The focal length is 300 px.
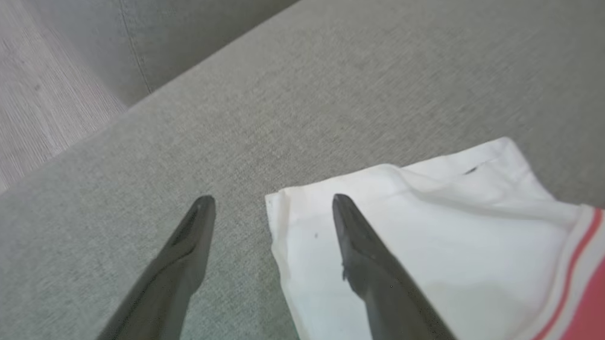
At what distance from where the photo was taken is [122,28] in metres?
0.245

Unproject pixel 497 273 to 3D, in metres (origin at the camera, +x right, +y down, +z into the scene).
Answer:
(0.082, 0.044, 0.129)

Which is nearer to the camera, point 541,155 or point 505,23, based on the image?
point 541,155

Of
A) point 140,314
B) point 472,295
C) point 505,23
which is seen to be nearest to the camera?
point 140,314

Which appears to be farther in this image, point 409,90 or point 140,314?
point 409,90

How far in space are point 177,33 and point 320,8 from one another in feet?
0.465

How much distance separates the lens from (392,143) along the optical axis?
0.507 ft

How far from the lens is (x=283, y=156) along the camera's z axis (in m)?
0.150

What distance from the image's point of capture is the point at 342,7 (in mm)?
194

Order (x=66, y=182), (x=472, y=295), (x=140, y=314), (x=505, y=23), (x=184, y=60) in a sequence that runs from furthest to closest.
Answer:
(x=184, y=60)
(x=505, y=23)
(x=66, y=182)
(x=472, y=295)
(x=140, y=314)

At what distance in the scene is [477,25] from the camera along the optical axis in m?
0.186

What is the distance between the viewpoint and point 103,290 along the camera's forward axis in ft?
0.403

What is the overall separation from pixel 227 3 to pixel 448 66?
204 millimetres

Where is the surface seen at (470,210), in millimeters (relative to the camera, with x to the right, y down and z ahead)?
(74, 18, 137)

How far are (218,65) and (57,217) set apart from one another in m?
0.123

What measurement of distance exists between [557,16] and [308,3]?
15.5cm

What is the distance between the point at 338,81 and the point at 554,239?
0.124m

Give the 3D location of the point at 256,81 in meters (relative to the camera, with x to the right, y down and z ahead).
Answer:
(-0.027, -0.052, 0.170)

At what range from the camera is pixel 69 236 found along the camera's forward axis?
13.3 cm

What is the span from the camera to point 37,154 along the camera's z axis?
18.92 inches

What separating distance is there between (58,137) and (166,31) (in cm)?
41.3

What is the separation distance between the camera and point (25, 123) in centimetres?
49.4

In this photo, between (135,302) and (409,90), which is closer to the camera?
(135,302)
